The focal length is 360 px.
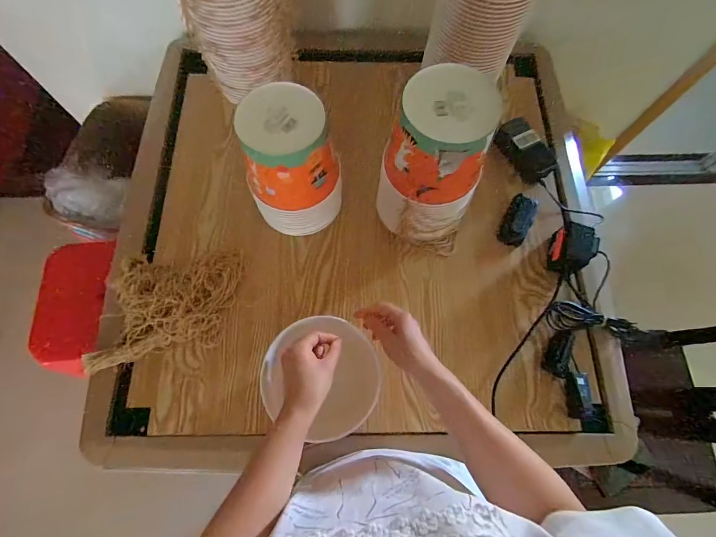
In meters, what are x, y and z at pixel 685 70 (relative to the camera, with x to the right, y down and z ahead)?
(0.966, -0.585, 1.071)

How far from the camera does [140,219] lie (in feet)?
2.323

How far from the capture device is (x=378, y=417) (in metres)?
0.616

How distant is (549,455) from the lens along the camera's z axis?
2.338 ft

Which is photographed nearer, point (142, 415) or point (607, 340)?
point (142, 415)

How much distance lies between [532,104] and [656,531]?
807 mm

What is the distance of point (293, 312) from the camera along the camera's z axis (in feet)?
2.149

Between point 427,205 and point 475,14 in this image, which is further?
point 475,14

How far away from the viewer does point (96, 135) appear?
38.40 inches

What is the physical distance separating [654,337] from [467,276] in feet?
2.462

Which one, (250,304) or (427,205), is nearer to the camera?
(427,205)

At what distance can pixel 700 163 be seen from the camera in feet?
6.212

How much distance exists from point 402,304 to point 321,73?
21.71 inches

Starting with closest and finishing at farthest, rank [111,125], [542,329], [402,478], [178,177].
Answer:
1. [402,478]
2. [542,329]
3. [178,177]
4. [111,125]

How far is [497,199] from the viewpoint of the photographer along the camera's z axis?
74.4 centimetres

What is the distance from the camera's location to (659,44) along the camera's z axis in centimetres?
108.2

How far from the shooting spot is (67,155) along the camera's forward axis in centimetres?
93.6

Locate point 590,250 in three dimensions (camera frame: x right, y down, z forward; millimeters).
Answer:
(412, -32, 642)

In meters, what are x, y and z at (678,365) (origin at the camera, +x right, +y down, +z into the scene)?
(0.876, 0.266, 0.992)

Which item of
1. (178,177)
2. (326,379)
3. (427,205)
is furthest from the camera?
(178,177)

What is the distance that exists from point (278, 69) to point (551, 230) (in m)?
0.631

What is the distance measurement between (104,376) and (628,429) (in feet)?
2.915

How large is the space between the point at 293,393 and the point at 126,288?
0.382 meters
